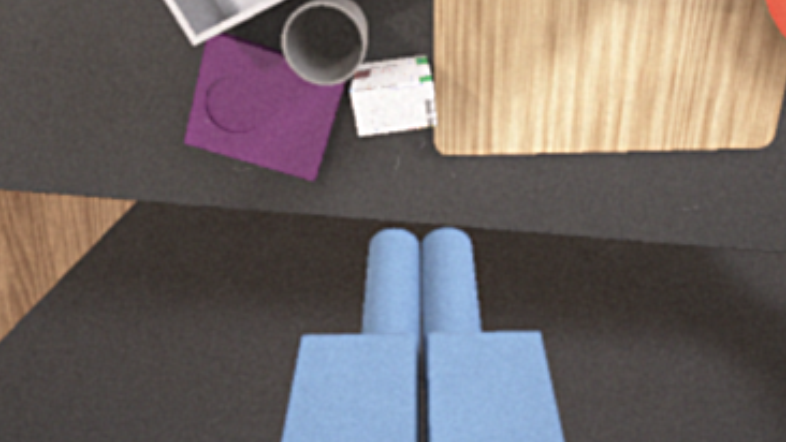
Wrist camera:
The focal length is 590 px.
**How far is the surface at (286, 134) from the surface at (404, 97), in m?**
around 0.105 m

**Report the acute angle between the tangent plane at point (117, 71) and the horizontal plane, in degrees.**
around 0°

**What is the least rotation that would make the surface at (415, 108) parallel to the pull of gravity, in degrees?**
around 90°

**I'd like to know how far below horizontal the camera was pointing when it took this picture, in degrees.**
around 64°

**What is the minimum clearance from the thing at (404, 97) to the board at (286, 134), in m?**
around 0.007 m

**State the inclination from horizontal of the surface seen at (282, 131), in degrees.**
around 0°

